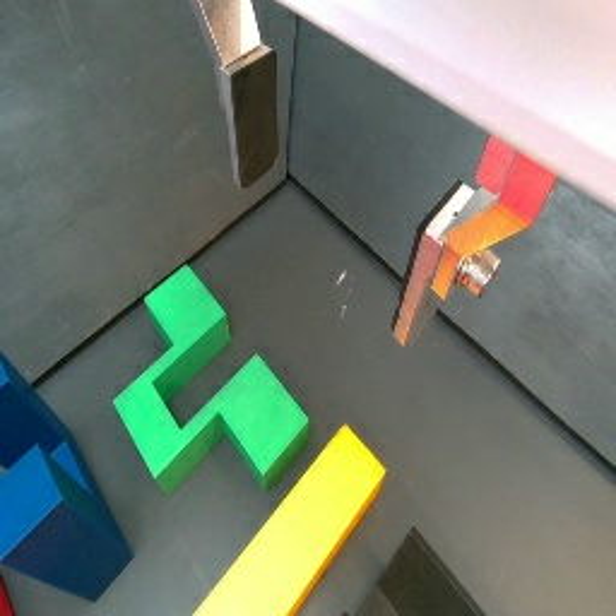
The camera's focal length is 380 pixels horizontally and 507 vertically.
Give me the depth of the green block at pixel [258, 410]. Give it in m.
0.278 metres.
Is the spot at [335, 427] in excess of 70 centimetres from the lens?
No.
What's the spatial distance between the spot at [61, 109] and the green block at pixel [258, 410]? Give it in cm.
24.0 centimetres.
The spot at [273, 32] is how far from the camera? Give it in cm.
35.9 centimetres.
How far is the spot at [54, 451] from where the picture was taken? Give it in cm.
25.7 centimetres.
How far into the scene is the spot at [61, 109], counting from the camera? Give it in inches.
11.8 inches.
